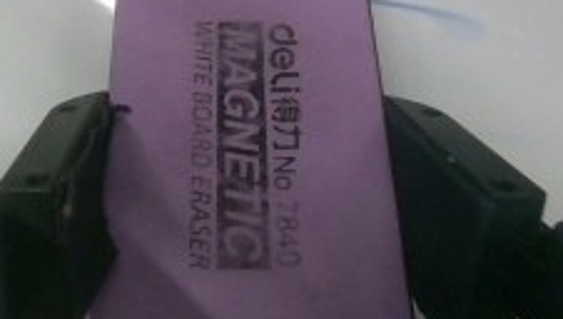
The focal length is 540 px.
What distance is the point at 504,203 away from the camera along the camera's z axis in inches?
2.76

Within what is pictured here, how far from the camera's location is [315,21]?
0.092 meters

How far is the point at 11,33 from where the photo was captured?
0.128 m

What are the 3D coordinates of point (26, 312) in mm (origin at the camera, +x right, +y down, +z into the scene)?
(-34, 21, 70)

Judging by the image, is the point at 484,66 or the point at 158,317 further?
the point at 484,66

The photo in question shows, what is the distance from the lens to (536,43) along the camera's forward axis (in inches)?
5.81

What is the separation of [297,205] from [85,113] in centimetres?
3.6

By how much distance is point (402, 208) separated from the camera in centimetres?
8.7

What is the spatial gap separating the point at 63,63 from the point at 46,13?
0.016 meters

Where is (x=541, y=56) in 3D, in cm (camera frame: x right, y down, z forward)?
(6.4, -2.6, 14.7)

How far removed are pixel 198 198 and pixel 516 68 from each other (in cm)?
9.8

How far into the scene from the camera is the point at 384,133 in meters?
0.088

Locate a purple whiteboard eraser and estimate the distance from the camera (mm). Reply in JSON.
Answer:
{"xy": [247, 148], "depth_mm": 85}

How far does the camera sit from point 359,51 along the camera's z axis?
0.091m

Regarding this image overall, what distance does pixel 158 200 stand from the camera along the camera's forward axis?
82 millimetres

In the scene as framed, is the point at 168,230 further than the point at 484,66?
No

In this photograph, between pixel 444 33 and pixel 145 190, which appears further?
pixel 444 33

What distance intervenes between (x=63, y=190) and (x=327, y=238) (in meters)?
0.038
